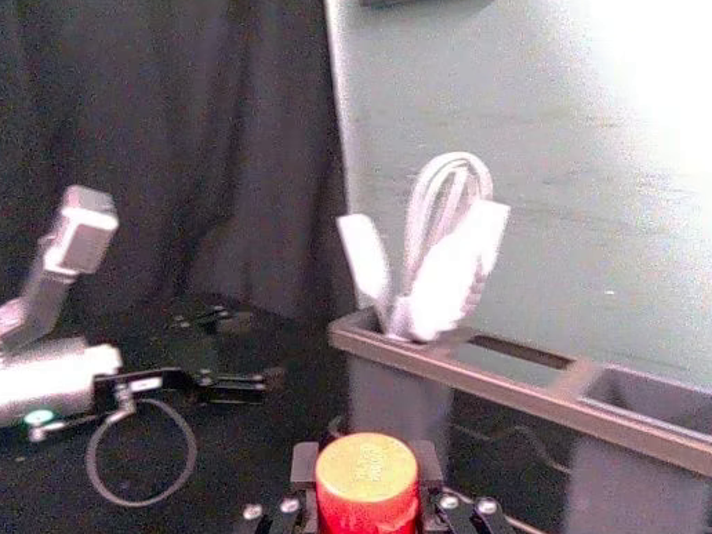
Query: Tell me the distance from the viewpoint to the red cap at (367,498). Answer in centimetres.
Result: I'd say 12.6cm.
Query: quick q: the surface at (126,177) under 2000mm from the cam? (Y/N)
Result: Y
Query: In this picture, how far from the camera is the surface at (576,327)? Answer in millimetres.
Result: Roughly 854mm from the viewpoint.
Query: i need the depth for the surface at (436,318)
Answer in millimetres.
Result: Roughly 328mm from the viewpoint.
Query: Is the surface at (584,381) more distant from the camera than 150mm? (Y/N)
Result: Y
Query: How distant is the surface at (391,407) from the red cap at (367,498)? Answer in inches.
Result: Looks like 9.5in.
